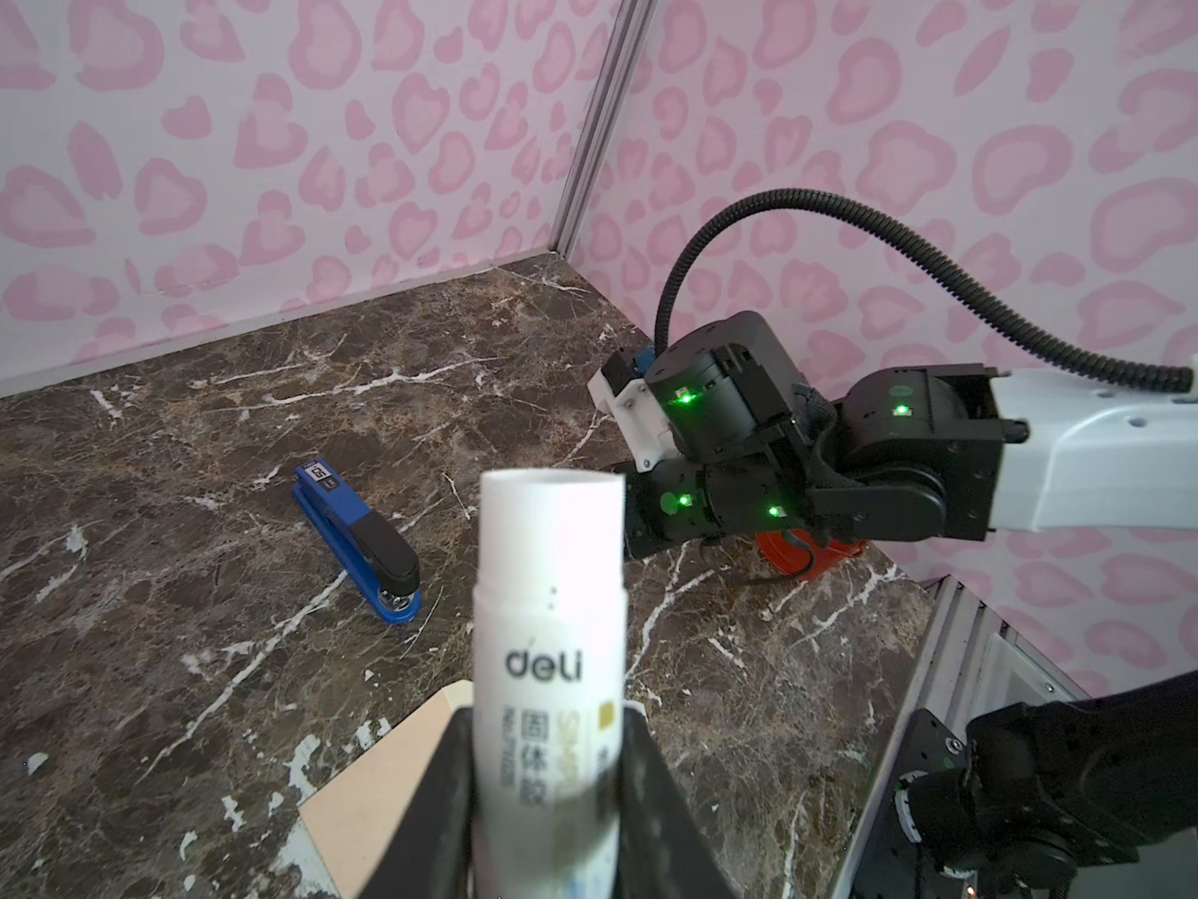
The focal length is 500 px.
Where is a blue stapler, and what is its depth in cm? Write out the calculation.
Pixel: (370, 548)
Endpoints: (306, 463), (417, 611)
Size in pixels = √((417 − 306)² + (611 − 463)²) = 185 px
Actual size ≈ 15.0 cm
Depth = focal length × actual size / size in pixels = 500 × 15.0 / 185 = 40.5 cm
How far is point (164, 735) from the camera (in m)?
0.32
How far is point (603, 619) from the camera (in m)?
0.07
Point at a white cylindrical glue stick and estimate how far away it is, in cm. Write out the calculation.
Pixel: (549, 597)
Endpoints: (474, 683), (623, 686)
Size in pixels = √((623 − 474)² + (686 − 683)²) = 149 px
Actual size ≈ 2.3 cm
Depth = focal length × actual size / size in pixels = 500 × 2.3 / 149 = 7.7 cm
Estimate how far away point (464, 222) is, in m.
0.70
